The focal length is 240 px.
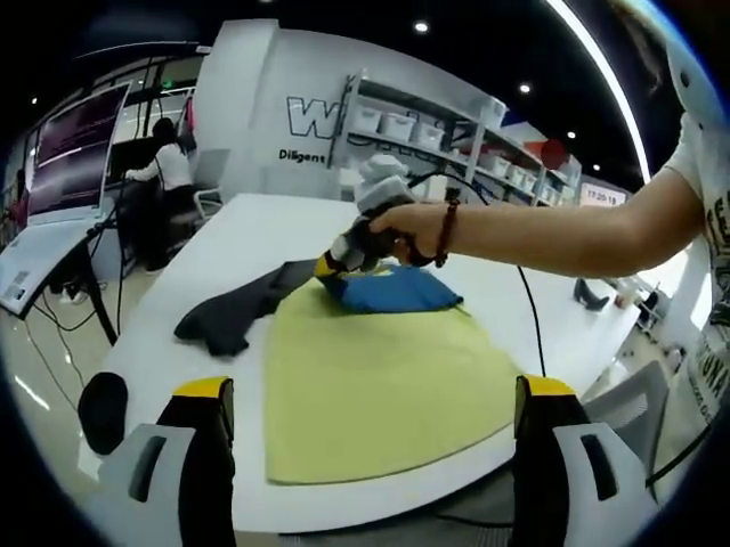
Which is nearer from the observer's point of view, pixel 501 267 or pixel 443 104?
pixel 501 267

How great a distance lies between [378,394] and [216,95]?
9.059ft

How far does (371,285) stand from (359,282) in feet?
0.077

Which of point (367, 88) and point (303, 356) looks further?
point (367, 88)

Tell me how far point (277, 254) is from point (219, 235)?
19.8cm

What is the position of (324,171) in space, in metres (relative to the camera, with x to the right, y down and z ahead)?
(-0.247, -0.546, 1.205)

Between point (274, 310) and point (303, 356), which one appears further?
point (274, 310)

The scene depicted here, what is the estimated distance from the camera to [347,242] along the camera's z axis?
0.298 metres

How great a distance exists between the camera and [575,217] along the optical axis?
0.179 m

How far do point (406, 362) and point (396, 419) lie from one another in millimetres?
90

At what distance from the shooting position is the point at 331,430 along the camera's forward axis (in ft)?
0.639

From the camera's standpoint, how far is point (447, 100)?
8.456 ft

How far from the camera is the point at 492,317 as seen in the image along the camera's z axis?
1.468 feet

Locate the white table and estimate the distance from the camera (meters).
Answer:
(217, 244), 0.489 meters

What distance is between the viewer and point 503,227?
0.220 meters

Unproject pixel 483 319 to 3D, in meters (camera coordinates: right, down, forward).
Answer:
(0.221, 0.091, 0.432)

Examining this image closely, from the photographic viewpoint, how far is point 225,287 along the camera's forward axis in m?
0.356

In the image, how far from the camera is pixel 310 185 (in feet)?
3.907
